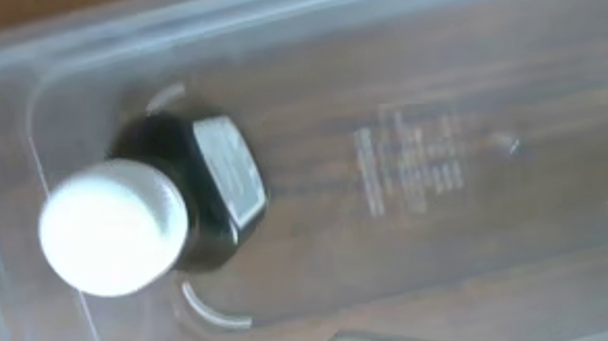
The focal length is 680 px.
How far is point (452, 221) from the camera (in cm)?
28.0
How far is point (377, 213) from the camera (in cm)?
27.8
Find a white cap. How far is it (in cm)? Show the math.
Pixel: (115, 223)
Endpoints: (48, 261), (180, 195)
Size in pixels = sqrt((180 - 48)^2 + (261 - 195)^2) = 148 px
Real size ≈ 3.3 cm
Distance = focal length * real size / size in pixels = 680 * 3.3 / 148 = 15.2 cm
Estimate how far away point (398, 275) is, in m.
0.283
